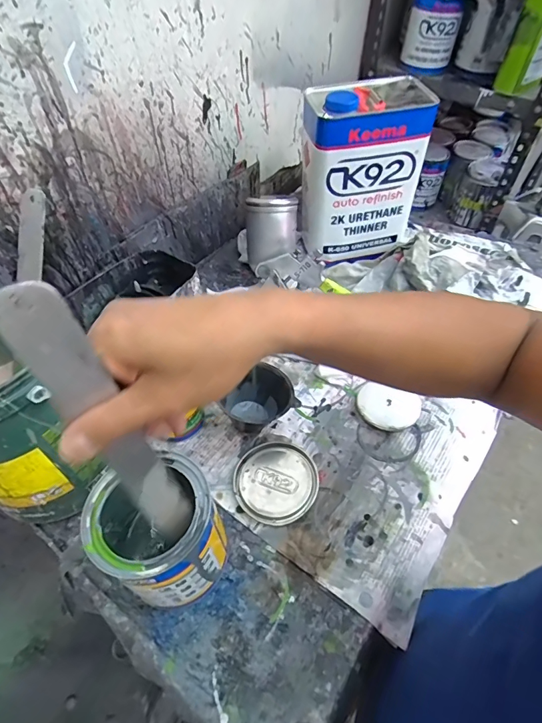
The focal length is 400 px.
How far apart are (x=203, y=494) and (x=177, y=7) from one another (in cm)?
55.8

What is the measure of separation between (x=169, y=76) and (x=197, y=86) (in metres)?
0.05

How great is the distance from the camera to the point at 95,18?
16.31 inches

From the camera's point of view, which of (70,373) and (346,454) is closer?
(70,373)

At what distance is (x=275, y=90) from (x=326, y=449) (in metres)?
0.61

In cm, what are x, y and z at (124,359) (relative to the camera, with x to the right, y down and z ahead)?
(-8.0, -0.1, 22.0)

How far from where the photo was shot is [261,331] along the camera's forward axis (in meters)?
0.24

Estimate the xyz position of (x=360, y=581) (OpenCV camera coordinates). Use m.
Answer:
(0.089, 0.219, 0.400)

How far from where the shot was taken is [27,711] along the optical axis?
42.03 inches

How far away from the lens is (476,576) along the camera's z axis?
1.28 metres

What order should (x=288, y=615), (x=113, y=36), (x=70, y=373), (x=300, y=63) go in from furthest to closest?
(x=300, y=63), (x=113, y=36), (x=288, y=615), (x=70, y=373)

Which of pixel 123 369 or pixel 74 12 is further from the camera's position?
pixel 74 12

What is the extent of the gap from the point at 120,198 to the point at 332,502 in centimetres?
47.5

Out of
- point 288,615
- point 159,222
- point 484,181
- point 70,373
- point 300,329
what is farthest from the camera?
point 484,181

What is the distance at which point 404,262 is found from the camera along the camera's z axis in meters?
0.61

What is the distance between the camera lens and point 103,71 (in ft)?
1.46

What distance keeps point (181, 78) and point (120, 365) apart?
487 millimetres

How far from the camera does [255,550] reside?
43.2 cm

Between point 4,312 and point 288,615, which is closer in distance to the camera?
point 4,312

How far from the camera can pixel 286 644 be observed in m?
0.38

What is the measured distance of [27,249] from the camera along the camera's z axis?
40.4 cm

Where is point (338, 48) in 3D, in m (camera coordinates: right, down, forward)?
(0.130, -0.606, 0.778)

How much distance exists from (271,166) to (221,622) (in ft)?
2.47
